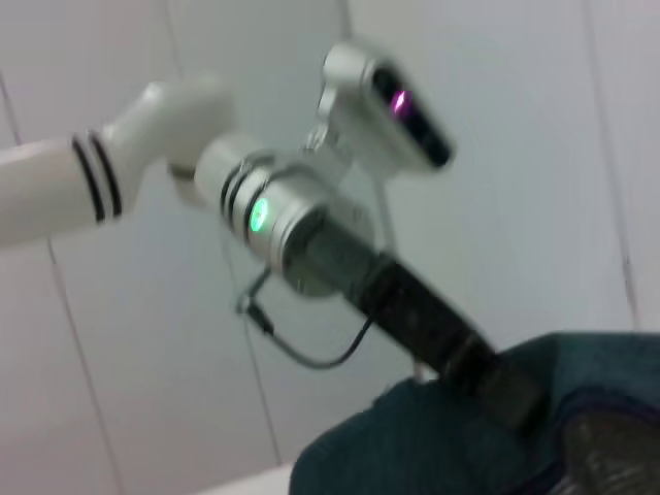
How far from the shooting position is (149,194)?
1366 mm

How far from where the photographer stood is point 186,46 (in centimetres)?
131.5

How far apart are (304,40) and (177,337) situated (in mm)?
722

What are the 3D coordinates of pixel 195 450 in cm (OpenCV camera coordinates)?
(-33.4, 47.4, 148.4)

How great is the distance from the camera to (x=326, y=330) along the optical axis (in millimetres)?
1444

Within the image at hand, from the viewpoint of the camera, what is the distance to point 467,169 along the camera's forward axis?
36.53 inches

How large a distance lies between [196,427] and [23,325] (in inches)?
17.69

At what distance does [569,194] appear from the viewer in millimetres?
693

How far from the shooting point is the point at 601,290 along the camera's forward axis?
0.687 m

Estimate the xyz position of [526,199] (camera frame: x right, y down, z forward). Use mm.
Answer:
(238, -63, 788)

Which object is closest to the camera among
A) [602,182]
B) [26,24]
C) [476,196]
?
[602,182]

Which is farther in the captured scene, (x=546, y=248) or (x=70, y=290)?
(x=70, y=290)

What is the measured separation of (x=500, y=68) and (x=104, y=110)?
2.881 ft

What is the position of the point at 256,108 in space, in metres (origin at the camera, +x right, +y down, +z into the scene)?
(-0.174, -0.304, 1.349)

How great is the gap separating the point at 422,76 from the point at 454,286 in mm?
365

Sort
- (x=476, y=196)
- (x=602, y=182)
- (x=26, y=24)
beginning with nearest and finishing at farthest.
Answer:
(x=602, y=182)
(x=476, y=196)
(x=26, y=24)

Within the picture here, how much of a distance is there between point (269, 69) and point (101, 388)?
81.1cm

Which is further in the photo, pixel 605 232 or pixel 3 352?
pixel 3 352

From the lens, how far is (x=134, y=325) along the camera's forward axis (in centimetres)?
142.4

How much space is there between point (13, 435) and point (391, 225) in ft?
3.210

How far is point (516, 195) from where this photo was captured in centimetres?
81.1

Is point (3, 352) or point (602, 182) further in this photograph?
point (3, 352)

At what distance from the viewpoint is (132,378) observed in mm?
1445
